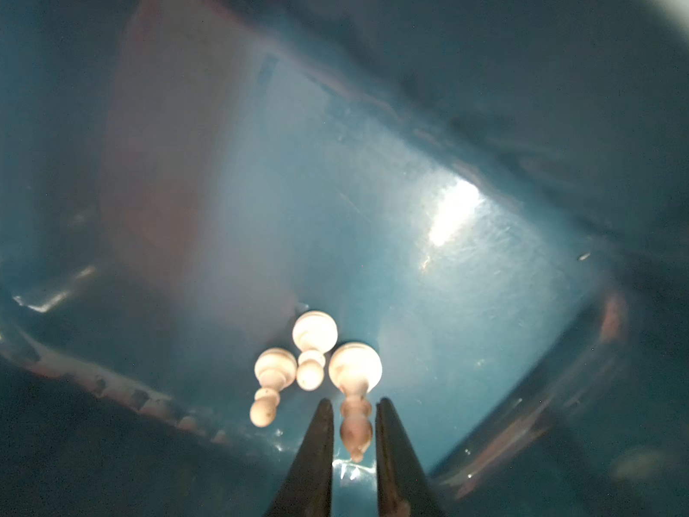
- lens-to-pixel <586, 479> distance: 4.0 in
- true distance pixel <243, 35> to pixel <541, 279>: 4.5 in
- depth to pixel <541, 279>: 3.9 in
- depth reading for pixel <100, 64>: 3.0 in
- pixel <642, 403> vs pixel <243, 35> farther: Pixel <642, 403>
